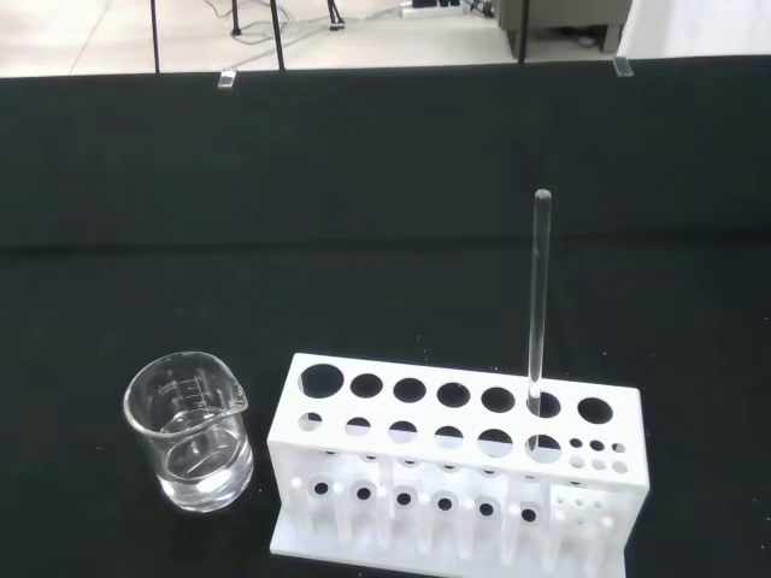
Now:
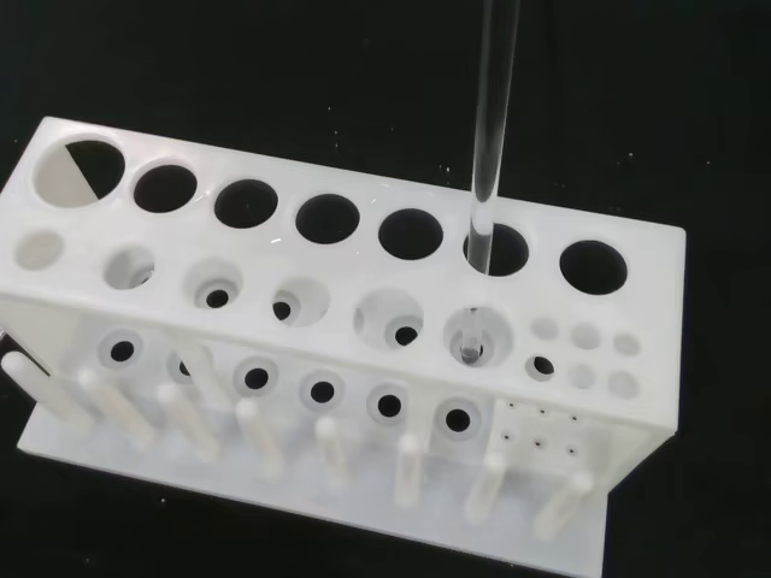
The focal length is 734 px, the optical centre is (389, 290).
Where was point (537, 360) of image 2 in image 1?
[575, 458]
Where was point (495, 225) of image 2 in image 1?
[541, 393]
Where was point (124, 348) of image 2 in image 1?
[323, 486]
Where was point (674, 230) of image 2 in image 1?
[633, 389]
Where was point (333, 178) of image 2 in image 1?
[452, 374]
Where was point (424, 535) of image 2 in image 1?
out of view
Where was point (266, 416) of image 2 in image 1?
[415, 519]
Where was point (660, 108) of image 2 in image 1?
[620, 324]
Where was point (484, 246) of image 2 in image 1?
[536, 403]
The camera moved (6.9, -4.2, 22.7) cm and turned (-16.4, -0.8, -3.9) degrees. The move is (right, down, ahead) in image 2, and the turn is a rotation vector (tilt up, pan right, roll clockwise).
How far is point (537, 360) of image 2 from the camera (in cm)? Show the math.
Match in image 1: (575, 458)
Lens distortion: small
With the camera's turn undone = (575, 458) rotated by (16.4, 0.8, 3.9) degrees = (577, 258)
Disparity in y = 258 - 360 = -102 px
Pixels from centre = 258 - 290 = -32 px
Depth = (focal length × move down - pixels from centre × move ahead) / disparity = (734 × (-4.2) - (-32) × 22.7) / (-102) = (-3082.8 - (-726.4)) / (-102) = -2356.4 / (-102) = 23.1 cm
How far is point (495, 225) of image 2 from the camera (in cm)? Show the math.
Match in image 1: (541, 393)
Lens distortion: small
With the camera's turn undone = (541, 393) rotated by (16.4, 0.8, 3.9) degrees = (551, 192)
Disparity in x = 551 - 495 = 56 px
Pixels from centre = 551 - 389 = 162 px
Depth = (focal length × move right - pixels from centre × move ahead) / disparity = (734 × 6.9 - 162 × 22.7) / 56 = (5064.6 - 3677.4) / 56 = 1387.2 / 56 = 24.8 cm
